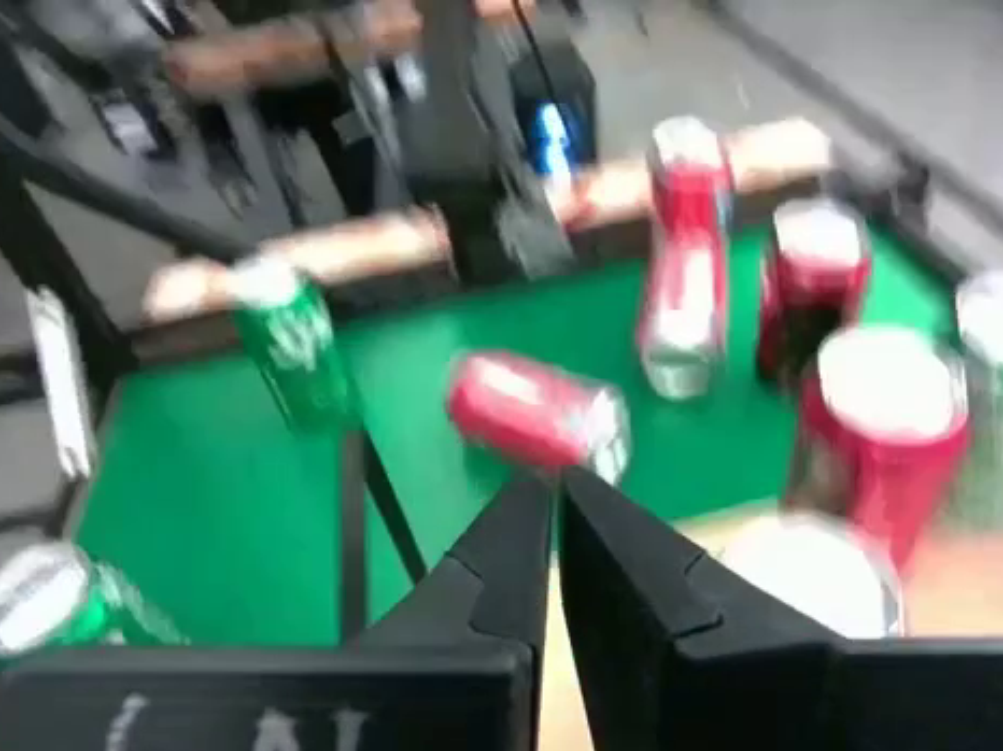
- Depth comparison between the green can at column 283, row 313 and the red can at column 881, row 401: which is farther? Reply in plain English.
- Comparing how far the green can at column 283, row 313 and the red can at column 881, row 401 are from the camera, the farther is the green can.
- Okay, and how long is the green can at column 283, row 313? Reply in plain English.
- From one end to the other, the green can at column 283, row 313 is roughly 13 cm.
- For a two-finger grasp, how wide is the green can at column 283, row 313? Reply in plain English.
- Width-wise, the green can at column 283, row 313 comes in at 6 cm.
